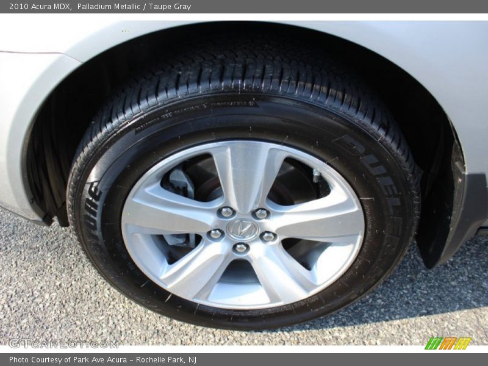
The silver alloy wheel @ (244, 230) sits 1.49 meters from the camera.
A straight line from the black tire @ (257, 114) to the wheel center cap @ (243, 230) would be 0.28 meters long.
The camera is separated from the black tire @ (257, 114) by 1.33 meters.
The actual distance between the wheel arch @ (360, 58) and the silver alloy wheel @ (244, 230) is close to 0.44 meters.
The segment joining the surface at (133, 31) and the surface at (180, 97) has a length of 0.15 meters.
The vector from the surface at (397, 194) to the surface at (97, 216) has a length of 0.61 meters.
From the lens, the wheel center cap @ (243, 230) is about 1.49 meters away.
